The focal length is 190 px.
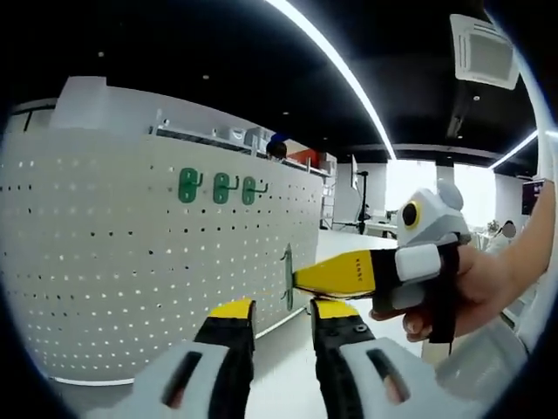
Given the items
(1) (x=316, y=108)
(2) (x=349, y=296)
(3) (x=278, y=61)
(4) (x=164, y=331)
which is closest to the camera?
(2) (x=349, y=296)

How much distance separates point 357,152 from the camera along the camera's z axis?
495.4 cm

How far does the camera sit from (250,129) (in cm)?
283.1

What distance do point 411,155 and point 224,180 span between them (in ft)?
19.031

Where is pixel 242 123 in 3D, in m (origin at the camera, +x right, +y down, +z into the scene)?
(-0.726, -1.683, 3.123)

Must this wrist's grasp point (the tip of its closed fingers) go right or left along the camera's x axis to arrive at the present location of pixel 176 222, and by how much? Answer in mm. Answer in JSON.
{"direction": "left", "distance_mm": 130}

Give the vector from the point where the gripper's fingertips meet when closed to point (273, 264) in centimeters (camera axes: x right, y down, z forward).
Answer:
(-1.4, 5.0, 23.4)

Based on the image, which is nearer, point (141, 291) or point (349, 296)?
point (349, 296)

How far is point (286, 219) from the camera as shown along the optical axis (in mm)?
375

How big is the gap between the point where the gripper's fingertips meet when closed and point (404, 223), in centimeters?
14.1

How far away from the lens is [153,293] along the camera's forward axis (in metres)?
0.182

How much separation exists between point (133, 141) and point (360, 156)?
19.171ft

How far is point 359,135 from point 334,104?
152.4 centimetres

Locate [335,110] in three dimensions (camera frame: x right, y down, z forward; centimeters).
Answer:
(102.5, -196.6, 303.3)

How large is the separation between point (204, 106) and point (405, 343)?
339.5 centimetres

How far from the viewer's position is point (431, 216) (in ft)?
0.413

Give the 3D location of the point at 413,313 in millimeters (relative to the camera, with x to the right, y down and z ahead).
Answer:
(111, 85, 109)

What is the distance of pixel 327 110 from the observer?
3066mm

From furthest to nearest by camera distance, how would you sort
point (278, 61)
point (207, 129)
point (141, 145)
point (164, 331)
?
point (207, 129)
point (278, 61)
point (164, 331)
point (141, 145)

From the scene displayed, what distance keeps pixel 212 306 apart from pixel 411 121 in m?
4.382

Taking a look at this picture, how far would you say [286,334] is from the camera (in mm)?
363

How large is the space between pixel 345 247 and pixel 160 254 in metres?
1.274

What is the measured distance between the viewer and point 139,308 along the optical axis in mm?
165

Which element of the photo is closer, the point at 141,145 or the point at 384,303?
the point at 384,303

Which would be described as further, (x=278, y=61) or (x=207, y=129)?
(x=207, y=129)

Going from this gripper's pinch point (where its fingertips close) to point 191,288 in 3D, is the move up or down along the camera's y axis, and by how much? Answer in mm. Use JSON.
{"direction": "down", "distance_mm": 57}

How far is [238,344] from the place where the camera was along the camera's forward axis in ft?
0.208
